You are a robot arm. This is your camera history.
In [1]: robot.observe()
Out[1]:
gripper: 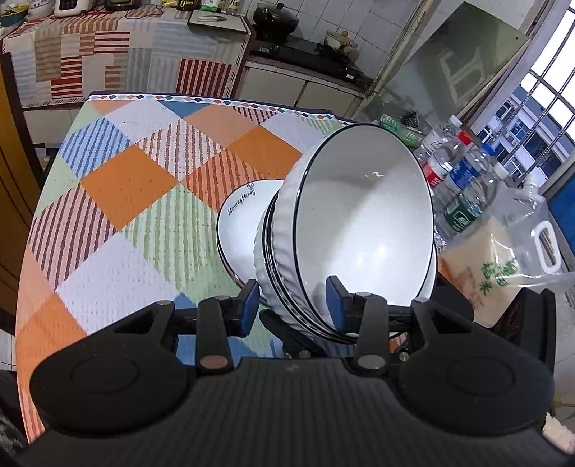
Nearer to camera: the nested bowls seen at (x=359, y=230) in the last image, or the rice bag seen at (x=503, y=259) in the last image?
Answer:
nested bowls
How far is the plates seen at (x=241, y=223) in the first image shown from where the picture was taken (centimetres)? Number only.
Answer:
34.8
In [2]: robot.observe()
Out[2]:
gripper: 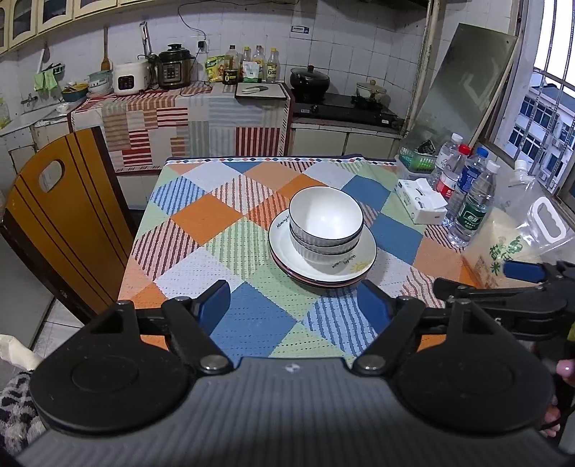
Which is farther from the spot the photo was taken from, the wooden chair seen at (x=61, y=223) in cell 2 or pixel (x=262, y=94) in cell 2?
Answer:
pixel (x=262, y=94) in cell 2
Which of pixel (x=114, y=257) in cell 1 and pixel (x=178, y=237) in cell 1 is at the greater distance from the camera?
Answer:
pixel (x=178, y=237) in cell 1
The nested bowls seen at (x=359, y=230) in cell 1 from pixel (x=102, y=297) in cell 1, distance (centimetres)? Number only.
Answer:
28.8
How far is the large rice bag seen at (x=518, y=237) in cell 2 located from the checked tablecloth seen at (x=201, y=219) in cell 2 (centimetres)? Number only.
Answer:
66.7
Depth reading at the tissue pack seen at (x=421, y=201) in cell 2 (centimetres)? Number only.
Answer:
61.5
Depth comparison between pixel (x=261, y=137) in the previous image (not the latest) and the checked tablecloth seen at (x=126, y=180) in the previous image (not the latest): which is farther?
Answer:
pixel (x=261, y=137) in the previous image (not the latest)
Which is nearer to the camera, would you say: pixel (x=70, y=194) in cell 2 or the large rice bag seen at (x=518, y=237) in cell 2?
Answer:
large rice bag seen at (x=518, y=237) in cell 2
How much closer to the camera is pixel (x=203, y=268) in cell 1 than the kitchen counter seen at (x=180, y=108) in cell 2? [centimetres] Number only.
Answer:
94.3
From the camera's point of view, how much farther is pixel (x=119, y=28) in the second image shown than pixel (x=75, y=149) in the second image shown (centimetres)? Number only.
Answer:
65.7
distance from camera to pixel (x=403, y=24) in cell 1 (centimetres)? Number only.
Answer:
111.1
